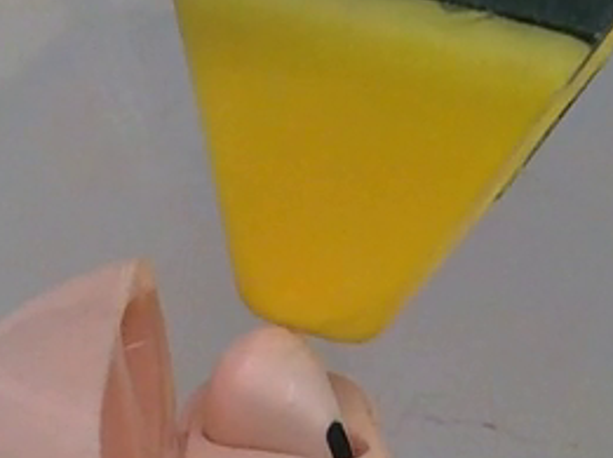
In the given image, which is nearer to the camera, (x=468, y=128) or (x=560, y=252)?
(x=468, y=128)

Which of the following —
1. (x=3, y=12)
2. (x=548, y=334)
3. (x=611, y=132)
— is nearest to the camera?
(x=548, y=334)

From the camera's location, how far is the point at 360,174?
0.081 m

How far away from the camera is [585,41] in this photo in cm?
7.2

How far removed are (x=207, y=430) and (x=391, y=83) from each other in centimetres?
3.8

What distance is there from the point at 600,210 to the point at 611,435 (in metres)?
0.103

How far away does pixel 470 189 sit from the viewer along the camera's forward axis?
79mm

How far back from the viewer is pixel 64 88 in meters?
0.485

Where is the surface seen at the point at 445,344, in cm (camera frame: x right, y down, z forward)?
(4.3, 3.6, 28.6)

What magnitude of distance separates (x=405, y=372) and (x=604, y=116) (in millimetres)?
156

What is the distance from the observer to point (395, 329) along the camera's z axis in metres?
0.295

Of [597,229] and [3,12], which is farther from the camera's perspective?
[3,12]

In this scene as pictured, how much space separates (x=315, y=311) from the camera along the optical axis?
0.298 ft

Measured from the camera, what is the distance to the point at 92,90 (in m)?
0.477

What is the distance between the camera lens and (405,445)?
0.841ft

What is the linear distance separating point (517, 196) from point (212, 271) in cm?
11.4

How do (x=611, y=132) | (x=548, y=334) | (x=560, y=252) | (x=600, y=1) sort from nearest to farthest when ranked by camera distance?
(x=600, y=1), (x=548, y=334), (x=560, y=252), (x=611, y=132)

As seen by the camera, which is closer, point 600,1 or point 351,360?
point 600,1

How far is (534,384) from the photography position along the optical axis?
0.873 ft

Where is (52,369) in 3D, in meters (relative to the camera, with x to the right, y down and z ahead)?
(-0.020, 0.011, 0.072)

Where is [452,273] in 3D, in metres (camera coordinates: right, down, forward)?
(0.049, 0.015, 0.313)
